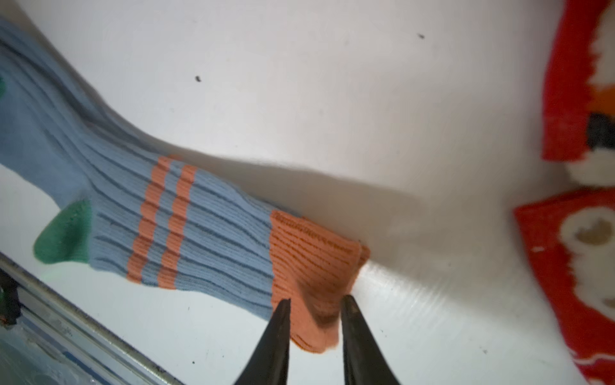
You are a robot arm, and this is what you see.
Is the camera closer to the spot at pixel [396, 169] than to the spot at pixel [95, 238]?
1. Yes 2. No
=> 1
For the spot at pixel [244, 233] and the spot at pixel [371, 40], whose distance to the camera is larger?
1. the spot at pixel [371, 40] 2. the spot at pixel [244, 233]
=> 2
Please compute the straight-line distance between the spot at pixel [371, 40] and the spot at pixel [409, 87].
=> 0.024 meters
